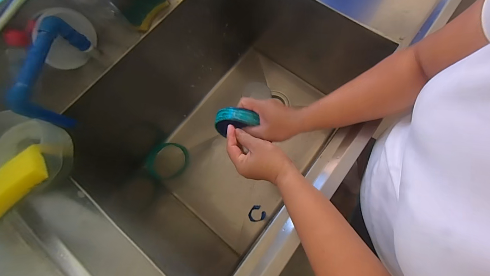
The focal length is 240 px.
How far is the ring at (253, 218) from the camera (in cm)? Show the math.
Opposite edges: (248, 213), (266, 213)
Physical span ≈ 5.8 cm
Apparent span = 266 - 248 = 18 px
Depth = focal length · physical span / apparent span = 240 · 5.8 / 18 = 77.3 cm
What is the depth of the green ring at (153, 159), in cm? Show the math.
Opposite edges: (145, 161), (189, 161)
Physical span ≈ 15.4 cm
Apparent span = 189 - 145 = 44 px
Depth = focal length · physical span / apparent span = 240 · 15.4 / 44 = 84.0 cm
